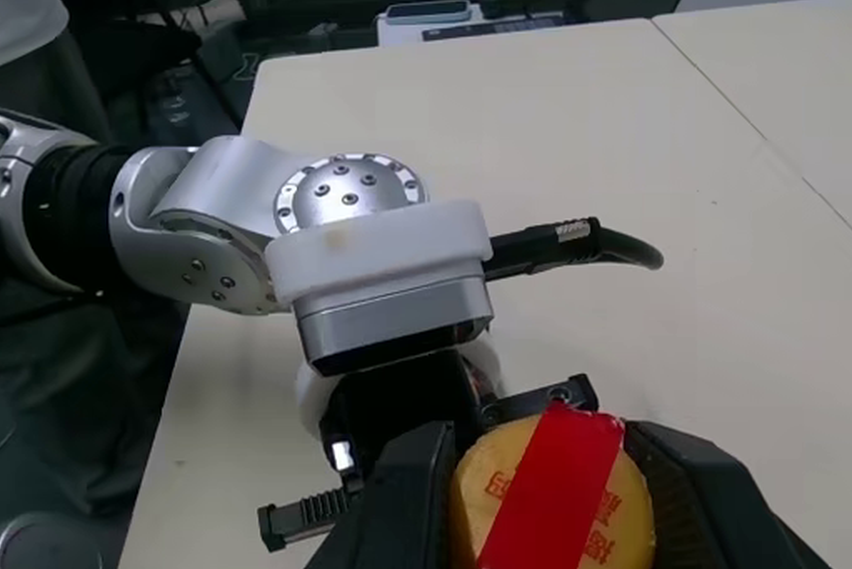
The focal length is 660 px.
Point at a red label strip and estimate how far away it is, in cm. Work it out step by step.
Pixel: (544, 503)
Edge pixels: (505, 493), (592, 524)
Apparent span = √((592 − 505)² + (524 − 493)²) = 92 px
Physical span ≈ 1.1 cm
Depth = focal length × physical span / apparent span = 660 × 1.1 / 92 = 7.9 cm
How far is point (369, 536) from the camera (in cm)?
6.7
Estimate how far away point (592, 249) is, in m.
0.20
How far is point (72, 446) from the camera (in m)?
0.92
